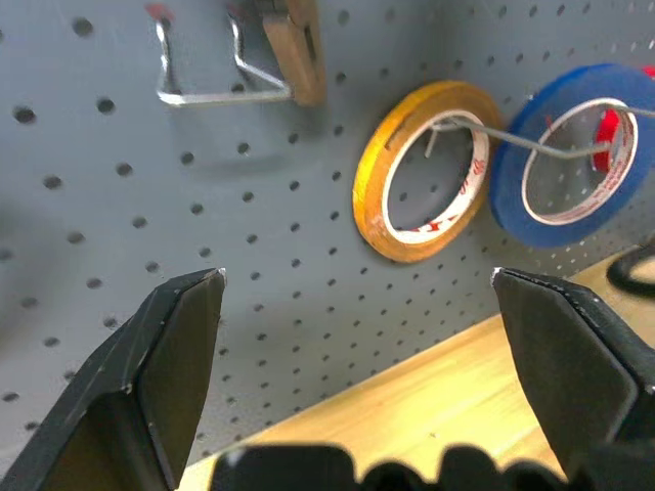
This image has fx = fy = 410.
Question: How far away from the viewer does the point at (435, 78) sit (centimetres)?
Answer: 20.7 cm or so.

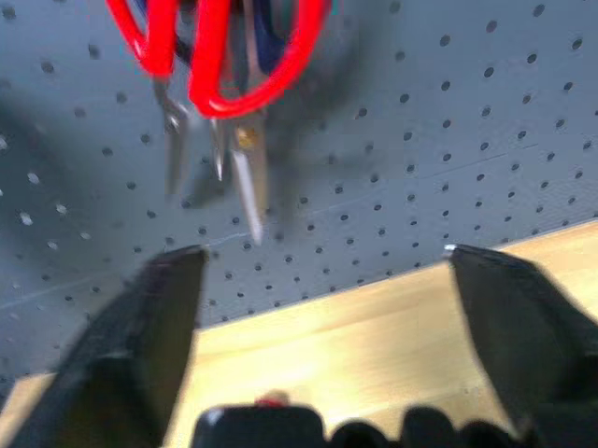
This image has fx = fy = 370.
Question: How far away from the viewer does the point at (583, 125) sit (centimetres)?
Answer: 22.6 cm or so.

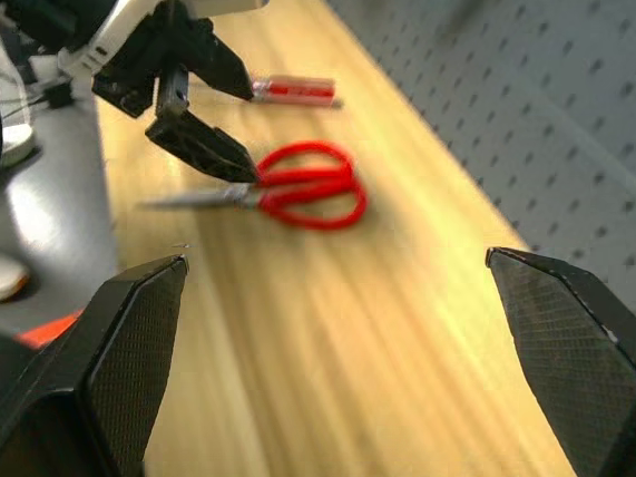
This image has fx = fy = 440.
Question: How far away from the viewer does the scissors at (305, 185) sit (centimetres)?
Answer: 33.6 cm or so.

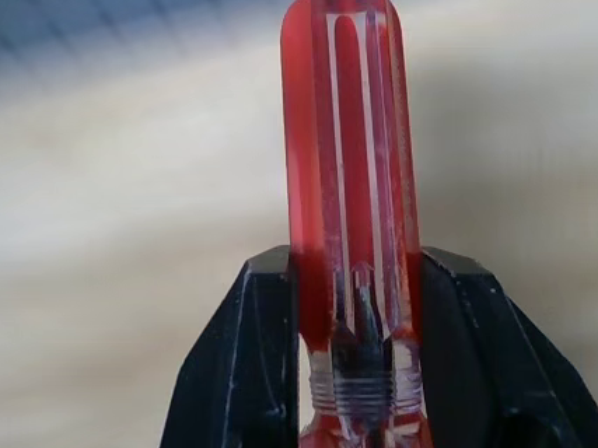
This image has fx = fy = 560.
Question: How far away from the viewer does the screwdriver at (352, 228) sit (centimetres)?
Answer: 9.4 cm or so.

